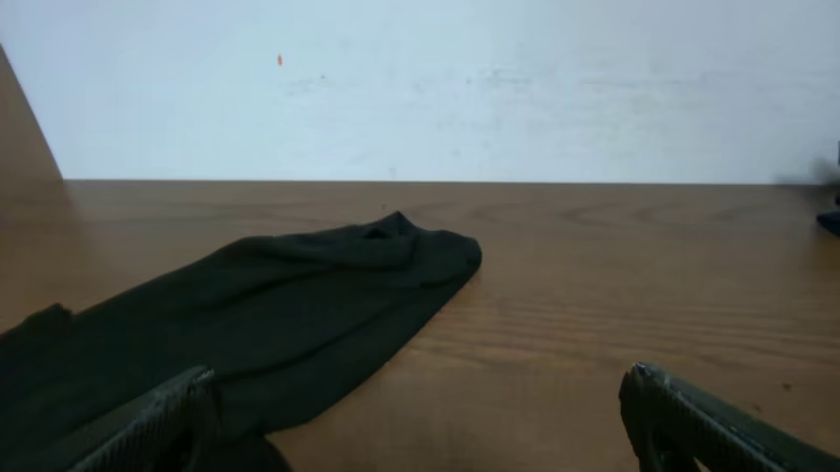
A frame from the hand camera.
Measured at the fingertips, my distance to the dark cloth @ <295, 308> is 28.7 cm.
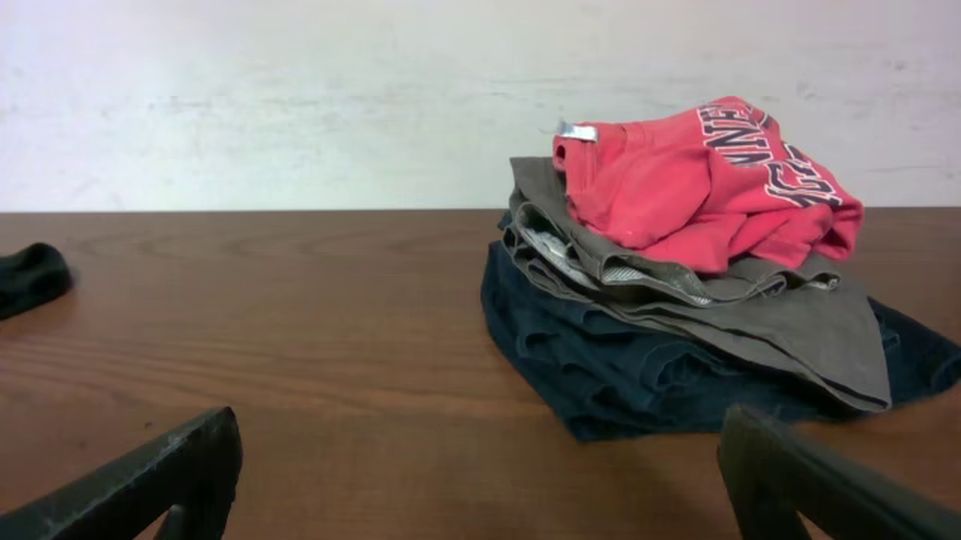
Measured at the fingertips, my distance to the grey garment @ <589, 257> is 23.0 cm.
